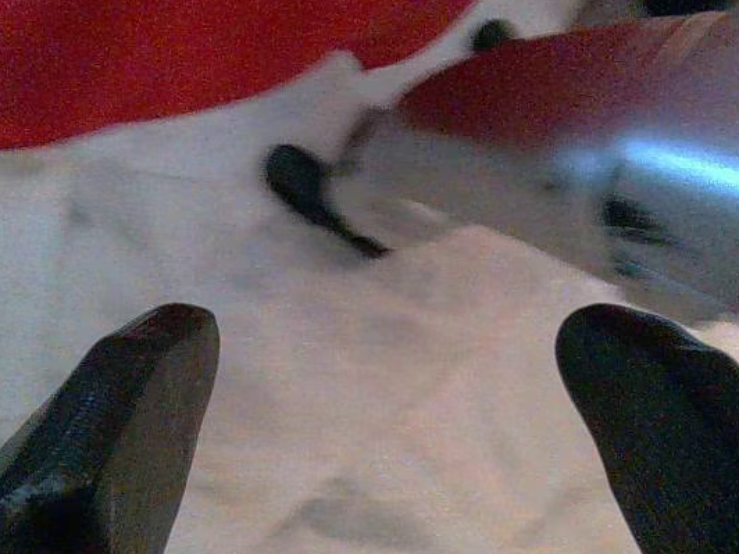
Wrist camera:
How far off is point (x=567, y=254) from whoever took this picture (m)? roughly 0.198 m
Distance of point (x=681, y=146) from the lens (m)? roughly 0.157 m
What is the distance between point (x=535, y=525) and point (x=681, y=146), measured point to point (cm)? roughly 78.2 cm
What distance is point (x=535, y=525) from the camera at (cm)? roughly 81.3 cm
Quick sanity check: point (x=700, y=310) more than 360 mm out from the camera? no
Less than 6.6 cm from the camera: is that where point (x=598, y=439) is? no
